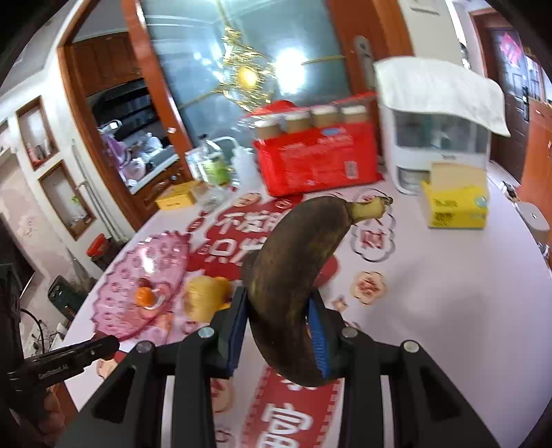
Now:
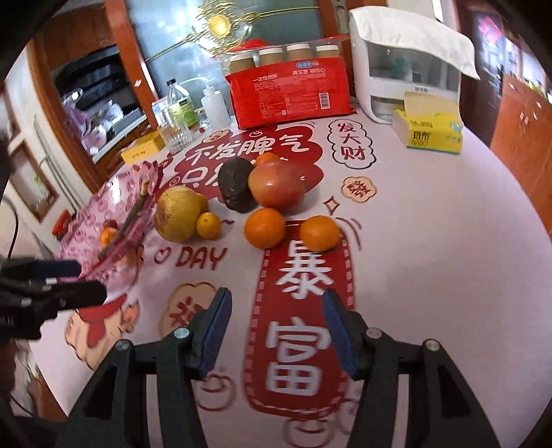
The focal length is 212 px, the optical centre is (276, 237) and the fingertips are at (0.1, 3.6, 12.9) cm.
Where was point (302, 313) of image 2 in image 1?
[293, 400]
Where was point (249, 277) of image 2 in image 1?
[258, 366]
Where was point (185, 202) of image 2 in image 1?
[208, 297]
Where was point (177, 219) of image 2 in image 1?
[201, 310]
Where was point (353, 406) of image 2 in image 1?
out of view
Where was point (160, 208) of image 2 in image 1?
[187, 297]
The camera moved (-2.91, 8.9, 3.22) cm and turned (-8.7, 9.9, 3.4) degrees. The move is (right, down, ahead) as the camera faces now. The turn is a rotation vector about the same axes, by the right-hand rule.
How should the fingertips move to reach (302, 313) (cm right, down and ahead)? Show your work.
In image 1: (293, 400)
Lens distortion: too large to triangulate
Estimated depth: about 18.6 cm
Right of the camera: about 2.4 cm
Down from the camera: about 7.0 cm
Offset = (right, down, depth) - fingertips = (2.4, 7.0, 18.6) - (0.1, 3.6, 12.9) = (2.3, 3.4, 5.7) cm
Is that point where the fingertips would close? no
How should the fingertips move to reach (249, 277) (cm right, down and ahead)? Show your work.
In image 1: (258, 366)
Lens distortion: too large to triangulate
Estimated depth: about 22.0 cm
Right of the camera = (x - centre x) * depth / focal length = (249 - 276) * 22.0 / 212 = -2.8 cm
Down from the camera = (y - centre y) * depth / focal length = (277 - 237) * 22.0 / 212 = 4.2 cm
Offset = (right, down, depth) - fingertips = (-2.8, 4.2, 22.0) - (0.1, 3.6, 12.9) = (-2.9, 0.6, 9.1) cm
Is that point where the fingertips would close? no
